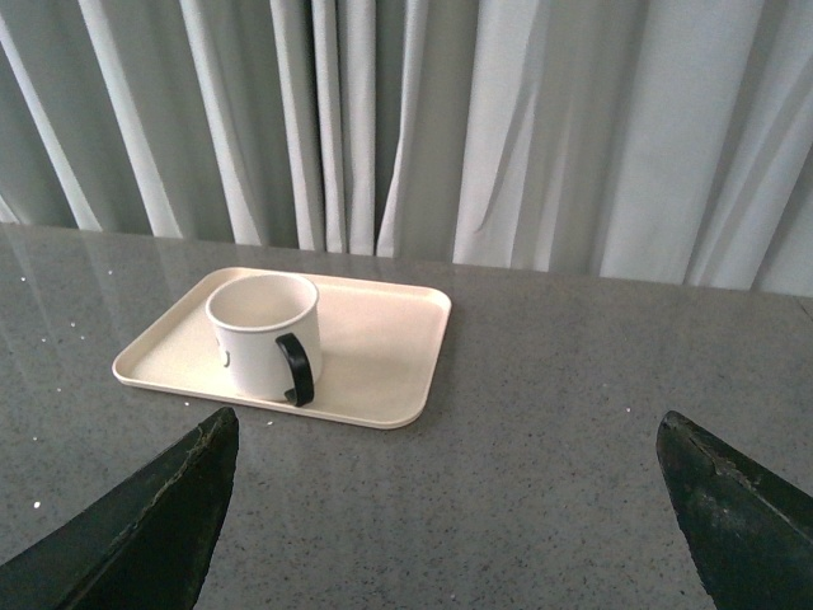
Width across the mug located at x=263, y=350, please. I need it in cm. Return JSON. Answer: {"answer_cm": 8.4}
